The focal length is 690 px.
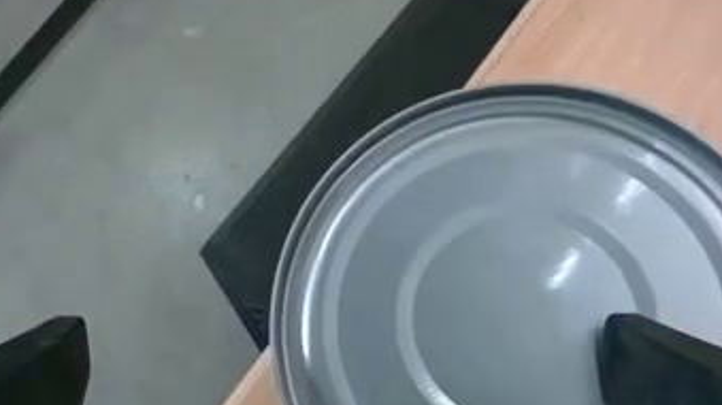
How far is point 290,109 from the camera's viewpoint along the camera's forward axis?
4.294 ft

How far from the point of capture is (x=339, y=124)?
748mm

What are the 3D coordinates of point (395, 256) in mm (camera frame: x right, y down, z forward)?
(5, 9, 118)

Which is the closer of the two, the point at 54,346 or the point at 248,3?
the point at 54,346

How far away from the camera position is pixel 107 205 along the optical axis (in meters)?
1.297

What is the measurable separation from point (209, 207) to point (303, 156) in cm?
57.4

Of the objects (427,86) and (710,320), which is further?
(427,86)

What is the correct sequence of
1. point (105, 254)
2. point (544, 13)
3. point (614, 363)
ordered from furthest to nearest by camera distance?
point (105, 254)
point (544, 13)
point (614, 363)

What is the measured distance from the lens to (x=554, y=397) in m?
0.110

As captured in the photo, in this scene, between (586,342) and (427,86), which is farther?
(427,86)

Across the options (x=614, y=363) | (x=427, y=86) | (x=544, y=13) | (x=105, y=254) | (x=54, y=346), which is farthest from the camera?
(x=105, y=254)

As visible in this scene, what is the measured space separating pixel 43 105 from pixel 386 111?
0.955 meters

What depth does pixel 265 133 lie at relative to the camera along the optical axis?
1.299 m

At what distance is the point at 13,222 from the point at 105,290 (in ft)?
0.854

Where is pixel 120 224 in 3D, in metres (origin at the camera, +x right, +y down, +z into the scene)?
(-0.462, 0.043, 1.280)

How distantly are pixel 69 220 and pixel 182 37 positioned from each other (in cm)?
43.6

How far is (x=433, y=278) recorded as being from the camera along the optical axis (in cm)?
11.7

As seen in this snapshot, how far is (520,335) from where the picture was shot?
0.371 feet

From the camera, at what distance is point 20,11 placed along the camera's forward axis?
1478mm

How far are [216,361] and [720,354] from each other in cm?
114.7

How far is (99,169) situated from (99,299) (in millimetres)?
264

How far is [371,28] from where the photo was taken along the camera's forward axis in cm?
133.8

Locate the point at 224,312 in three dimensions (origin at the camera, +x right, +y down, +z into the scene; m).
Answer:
(-0.243, 0.194, 1.198)
